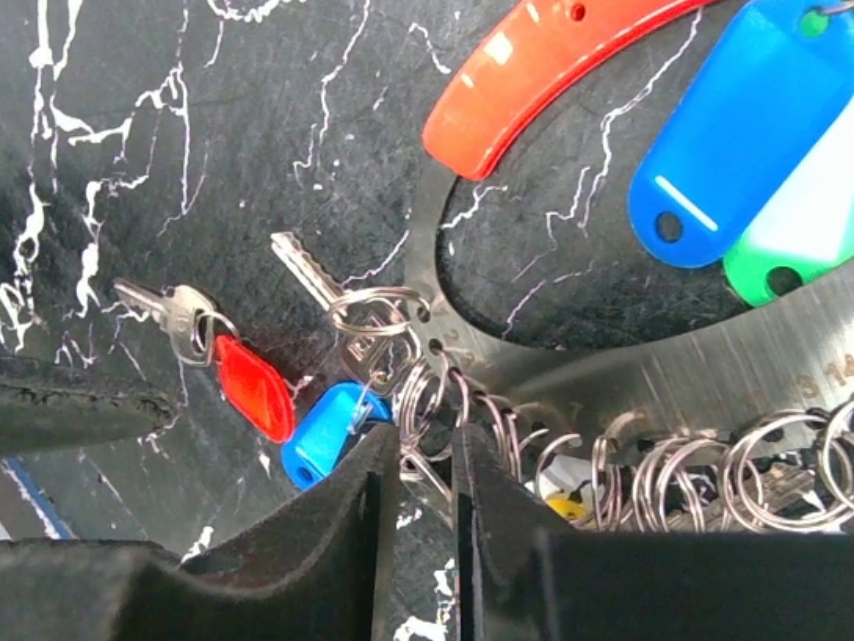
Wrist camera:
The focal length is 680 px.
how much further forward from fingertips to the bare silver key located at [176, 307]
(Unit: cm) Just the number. 6.9
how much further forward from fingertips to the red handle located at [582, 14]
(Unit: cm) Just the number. 4.0
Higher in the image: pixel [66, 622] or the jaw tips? the jaw tips
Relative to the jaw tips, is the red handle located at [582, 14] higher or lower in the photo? higher
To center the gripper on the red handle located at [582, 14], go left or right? right
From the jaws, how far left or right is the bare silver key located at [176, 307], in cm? left: 8.1
